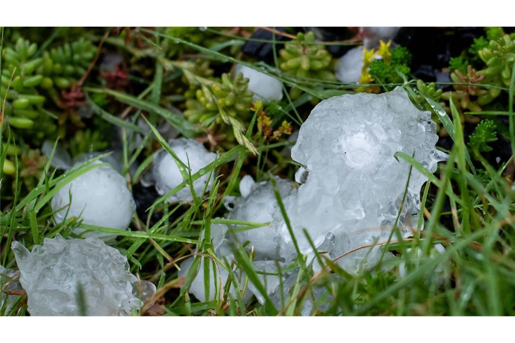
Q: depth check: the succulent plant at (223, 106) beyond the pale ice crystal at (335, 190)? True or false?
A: true
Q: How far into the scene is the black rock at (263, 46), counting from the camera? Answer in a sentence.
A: The camera is 217 millimetres from the black rock at (263, 46).
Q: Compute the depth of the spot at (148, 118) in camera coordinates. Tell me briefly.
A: Somewhere near 224 millimetres.
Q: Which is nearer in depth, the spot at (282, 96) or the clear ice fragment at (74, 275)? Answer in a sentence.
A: The clear ice fragment at (74, 275) is nearer.
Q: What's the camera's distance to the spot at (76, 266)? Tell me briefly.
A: About 175 millimetres from the camera.
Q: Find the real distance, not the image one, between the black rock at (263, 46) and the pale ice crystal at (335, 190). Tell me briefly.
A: Straight line: 71 millimetres.
